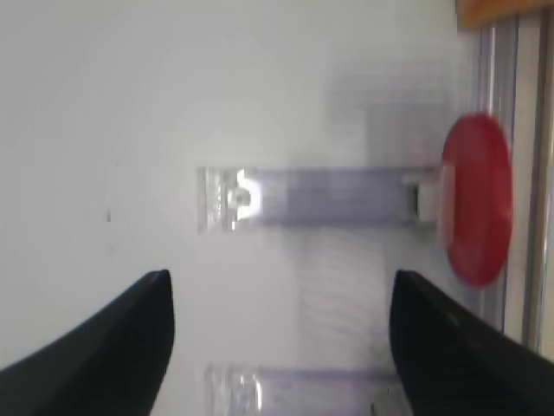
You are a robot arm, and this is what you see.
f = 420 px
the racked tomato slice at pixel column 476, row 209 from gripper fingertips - 12.1 cm
